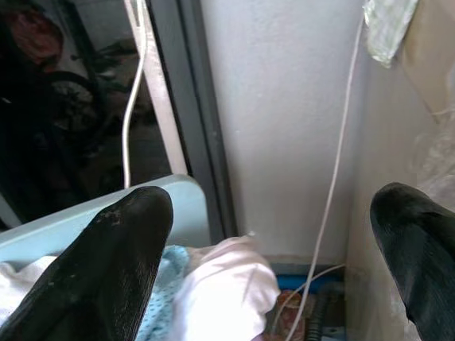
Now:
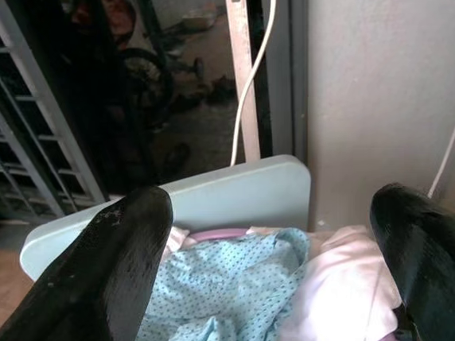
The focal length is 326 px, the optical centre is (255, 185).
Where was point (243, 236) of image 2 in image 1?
hidden
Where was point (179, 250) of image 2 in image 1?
hidden
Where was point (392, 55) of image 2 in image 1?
[288, 71]
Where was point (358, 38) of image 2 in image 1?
[255, 57]
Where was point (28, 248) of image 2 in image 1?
out of view
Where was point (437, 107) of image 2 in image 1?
[336, 116]
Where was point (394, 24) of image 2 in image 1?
[285, 43]
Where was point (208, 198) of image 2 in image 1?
hidden
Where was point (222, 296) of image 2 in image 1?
hidden
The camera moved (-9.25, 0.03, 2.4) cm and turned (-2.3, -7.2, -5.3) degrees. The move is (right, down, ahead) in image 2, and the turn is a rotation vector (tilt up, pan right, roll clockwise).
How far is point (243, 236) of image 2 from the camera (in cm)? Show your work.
Match in image 1: hidden, so can't triangulate
Depth ≈ 39.7 cm
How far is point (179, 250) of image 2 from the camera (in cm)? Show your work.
Match in image 1: hidden, so can't triangulate
Depth ≈ 38.9 cm
